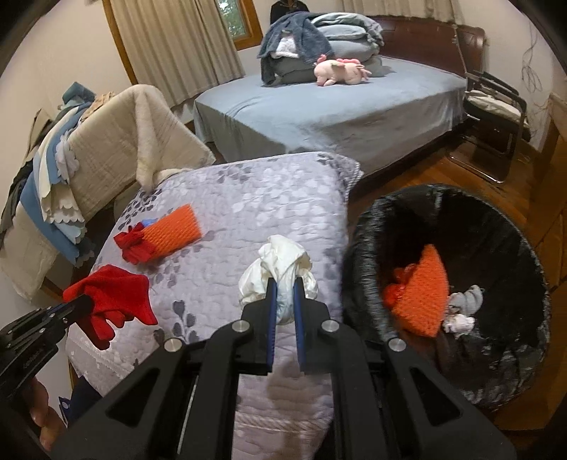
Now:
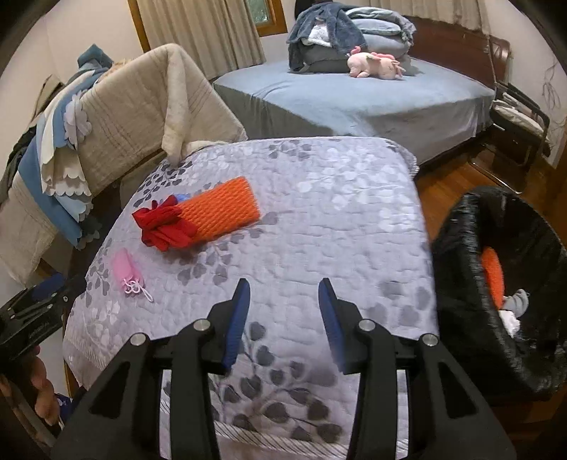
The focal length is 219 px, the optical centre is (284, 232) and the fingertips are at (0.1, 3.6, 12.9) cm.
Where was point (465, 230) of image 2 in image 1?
[364, 235]
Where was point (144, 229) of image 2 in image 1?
[123, 249]
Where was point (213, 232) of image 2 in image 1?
[168, 249]
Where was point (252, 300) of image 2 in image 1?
[189, 298]
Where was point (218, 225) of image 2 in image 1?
[170, 244]
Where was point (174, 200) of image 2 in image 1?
[141, 226]
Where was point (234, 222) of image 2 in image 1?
[182, 241]
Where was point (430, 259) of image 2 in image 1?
[337, 263]
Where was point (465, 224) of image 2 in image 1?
[367, 228]
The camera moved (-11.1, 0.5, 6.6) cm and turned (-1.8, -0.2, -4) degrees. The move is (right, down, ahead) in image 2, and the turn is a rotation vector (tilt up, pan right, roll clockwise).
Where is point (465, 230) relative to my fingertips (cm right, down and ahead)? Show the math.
In image 1: (364, 235)
Lens distortion: too large to triangulate
Estimated depth ≈ 18.8 cm
Right of the camera ≈ 21.1 cm
Down from the camera ≈ -0.2 cm
Offset = (right, down, depth) - fingertips = (21.1, -0.2, 18.8) - (0.1, 3.6, 12.9) = (21.0, -3.8, 5.9) cm
Between the fingers? no
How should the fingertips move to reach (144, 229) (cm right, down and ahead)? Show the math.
In image 1: (123, 249)
Lens distortion: too large to triangulate
Estimated depth ≈ 26.9 cm
Right of the camera ≈ -20.2 cm
Down from the camera ≈ -0.4 cm
Offset = (right, down, depth) - fingertips = (-20.2, -0.4, 26.9) - (0.1, 3.6, 12.9) = (-20.3, -4.0, 14.0) cm
Between the fingers? no
